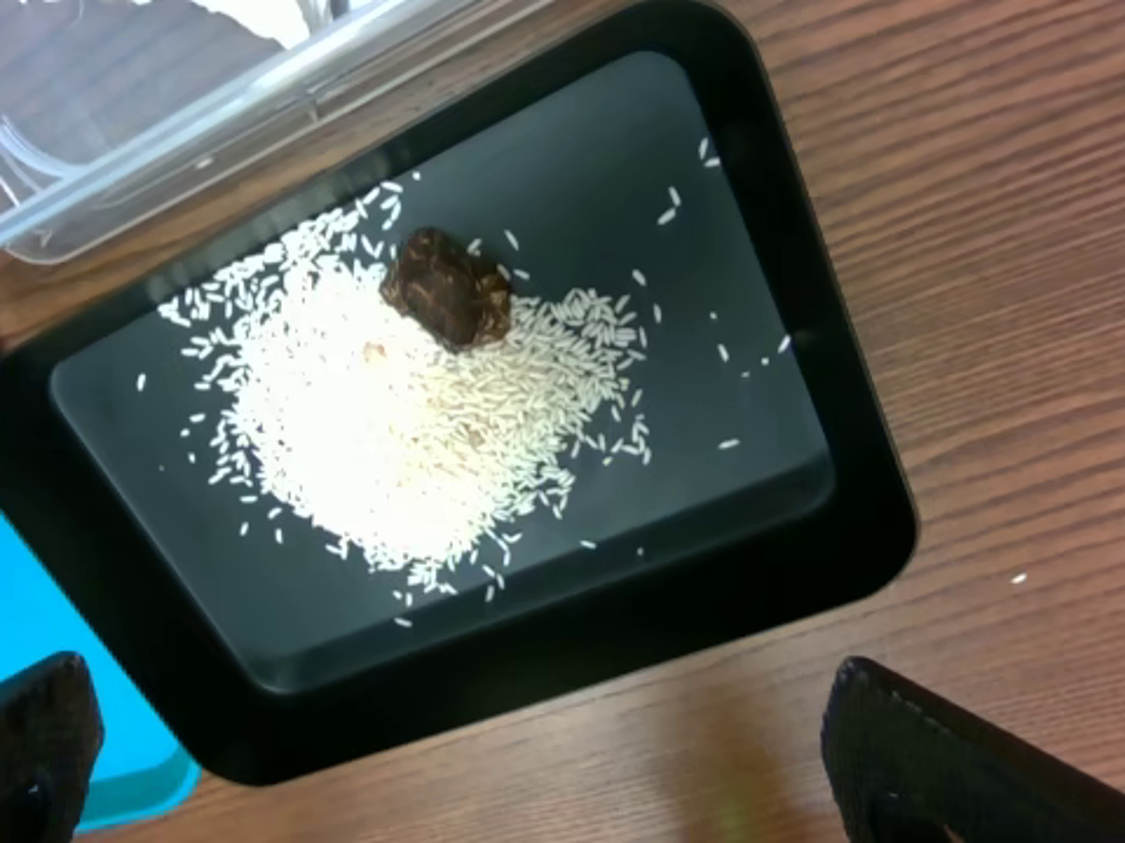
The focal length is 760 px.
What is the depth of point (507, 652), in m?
0.295
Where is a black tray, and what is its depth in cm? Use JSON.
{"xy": [289, 682], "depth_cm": 32.6}
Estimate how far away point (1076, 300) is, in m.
0.236
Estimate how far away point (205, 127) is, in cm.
14.7
